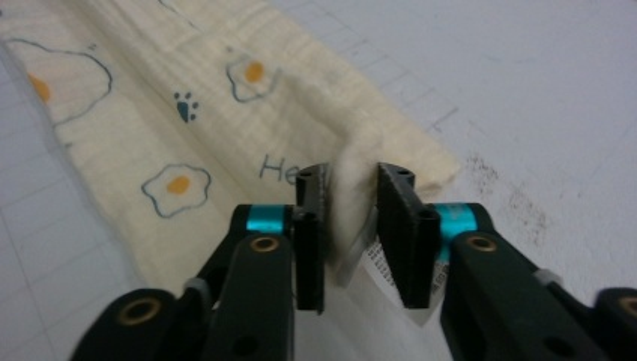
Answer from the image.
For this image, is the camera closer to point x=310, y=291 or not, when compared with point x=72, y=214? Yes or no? yes
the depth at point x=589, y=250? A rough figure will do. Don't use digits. fifteen centimetres
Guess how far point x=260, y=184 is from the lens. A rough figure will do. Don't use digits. thirteen centimetres
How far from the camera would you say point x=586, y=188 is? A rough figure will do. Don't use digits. seventeen centimetres
